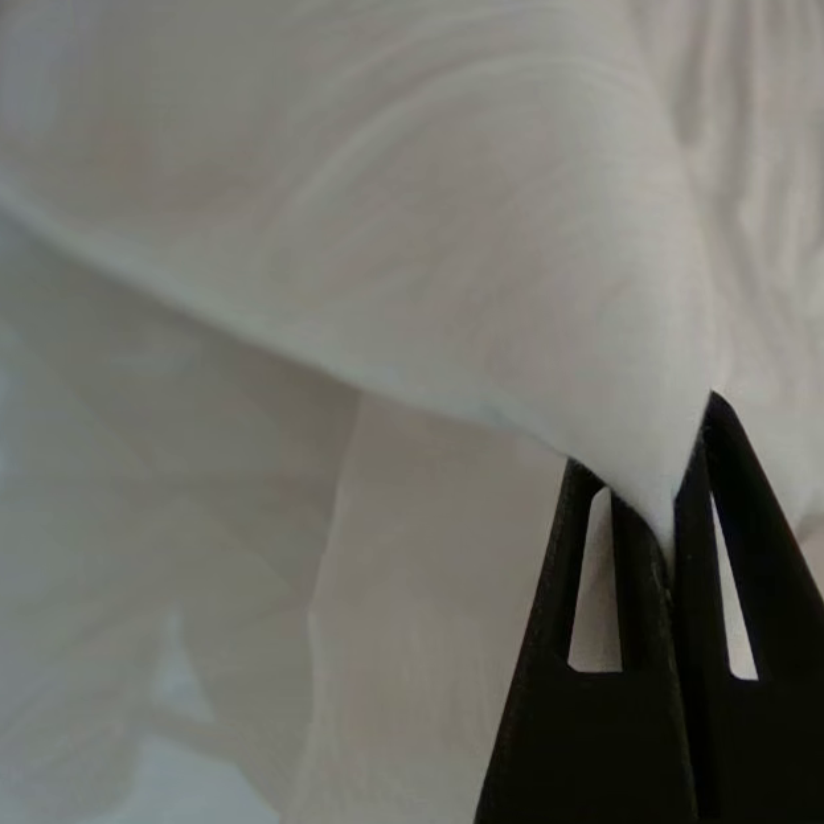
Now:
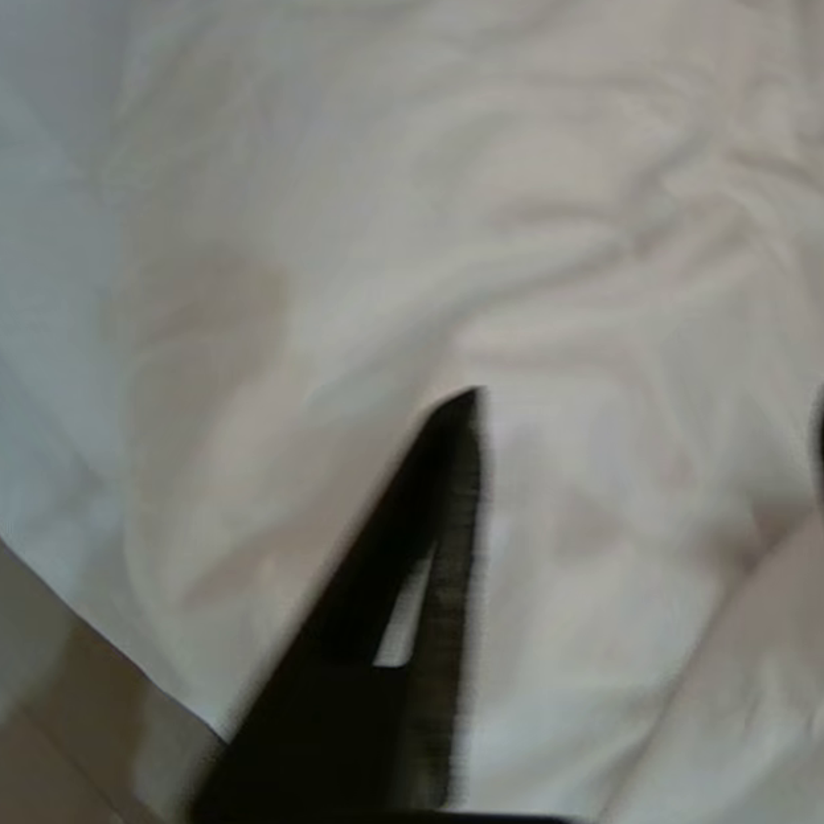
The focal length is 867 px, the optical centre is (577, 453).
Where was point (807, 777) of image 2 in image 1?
out of view
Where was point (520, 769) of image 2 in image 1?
out of view
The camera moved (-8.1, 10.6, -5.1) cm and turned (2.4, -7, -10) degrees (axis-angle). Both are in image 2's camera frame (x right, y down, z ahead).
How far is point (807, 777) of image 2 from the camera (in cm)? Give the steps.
Same point in image 1: out of view, so can't triangulate
Estimated depth ~ 35.6 cm
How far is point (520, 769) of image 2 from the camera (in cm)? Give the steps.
Same point in image 1: out of view, so can't triangulate
Estimated depth ~ 33.1 cm
